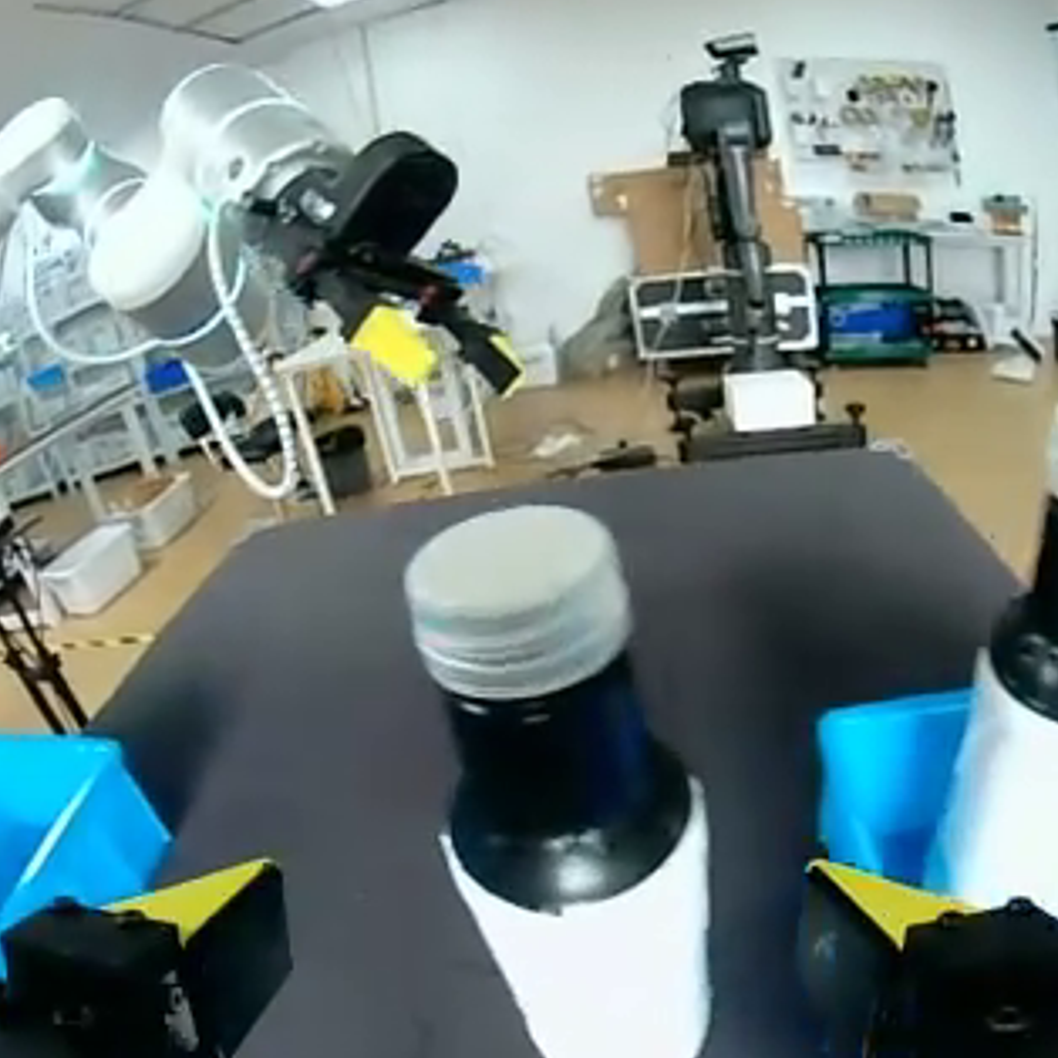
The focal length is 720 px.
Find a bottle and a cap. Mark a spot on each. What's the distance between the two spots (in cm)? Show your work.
Bottle: at (581, 833), depth ≈ 14.7 cm
Cap: at (520, 594), depth ≈ 12.2 cm
Difference in the image plane ≈ 5.0 cm
Depth difference = 14.7 - 12.2 = 2.5 cm
Distance = sqrt(difference in the image plane^2 + depth difference^2) = sqrt(5.0^2 + 2.5^2) = 5.6 cm
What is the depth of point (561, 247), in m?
3.845
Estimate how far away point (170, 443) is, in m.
4.189
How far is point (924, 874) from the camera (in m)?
0.255
